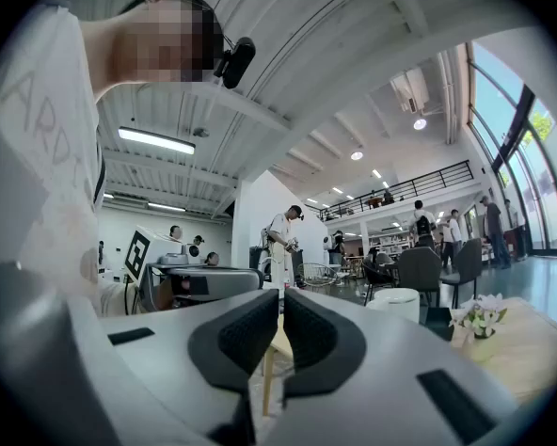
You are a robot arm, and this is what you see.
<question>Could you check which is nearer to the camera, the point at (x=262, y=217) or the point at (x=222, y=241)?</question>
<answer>point at (x=262, y=217)</answer>
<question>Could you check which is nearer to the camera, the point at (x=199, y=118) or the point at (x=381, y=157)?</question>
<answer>point at (x=199, y=118)</answer>
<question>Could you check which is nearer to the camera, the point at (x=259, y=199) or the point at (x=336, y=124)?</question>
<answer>point at (x=259, y=199)</answer>
